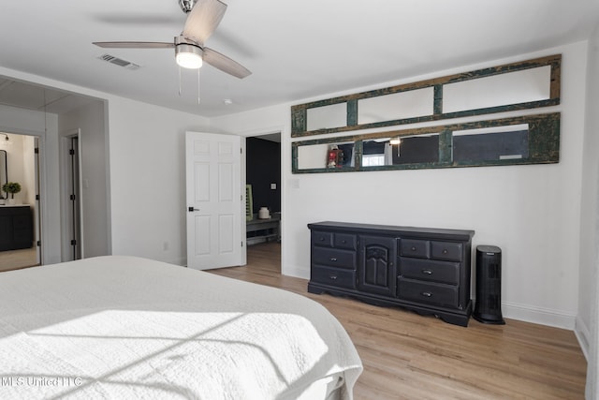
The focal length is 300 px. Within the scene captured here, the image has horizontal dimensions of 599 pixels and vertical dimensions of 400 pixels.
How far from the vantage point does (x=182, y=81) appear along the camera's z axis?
3371 millimetres

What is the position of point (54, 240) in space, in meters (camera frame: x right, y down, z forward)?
(-3.92, 0.64, 4.84)

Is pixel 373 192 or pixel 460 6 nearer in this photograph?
pixel 460 6

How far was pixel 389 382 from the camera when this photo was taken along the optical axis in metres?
1.86

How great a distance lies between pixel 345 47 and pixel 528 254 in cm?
246

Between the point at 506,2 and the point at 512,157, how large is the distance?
134cm

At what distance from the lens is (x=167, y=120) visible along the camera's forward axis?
4.48 metres

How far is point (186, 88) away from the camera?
3.60 meters

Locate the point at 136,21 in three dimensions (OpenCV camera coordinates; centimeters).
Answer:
(-119, -130, 220)

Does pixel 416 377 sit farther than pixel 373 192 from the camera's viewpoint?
No

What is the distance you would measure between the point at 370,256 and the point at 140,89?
10.8 ft

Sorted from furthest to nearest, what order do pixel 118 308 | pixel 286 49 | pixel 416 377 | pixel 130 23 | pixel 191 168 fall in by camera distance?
pixel 191 168
pixel 286 49
pixel 130 23
pixel 416 377
pixel 118 308

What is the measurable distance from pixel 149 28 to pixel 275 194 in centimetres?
526

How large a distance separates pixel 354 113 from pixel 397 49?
105 centimetres

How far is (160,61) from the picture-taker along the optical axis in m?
2.87

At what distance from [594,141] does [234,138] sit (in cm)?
405

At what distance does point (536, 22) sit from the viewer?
2211 mm

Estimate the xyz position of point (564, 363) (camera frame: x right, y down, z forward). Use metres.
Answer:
(1.81, 1.12, 2.06)

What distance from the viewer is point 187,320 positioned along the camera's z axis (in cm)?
106

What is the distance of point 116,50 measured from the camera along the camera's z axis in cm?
264

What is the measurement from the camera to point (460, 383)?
6.03 feet

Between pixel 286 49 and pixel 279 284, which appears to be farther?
pixel 279 284

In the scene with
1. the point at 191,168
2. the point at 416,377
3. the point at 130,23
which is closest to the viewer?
the point at 416,377
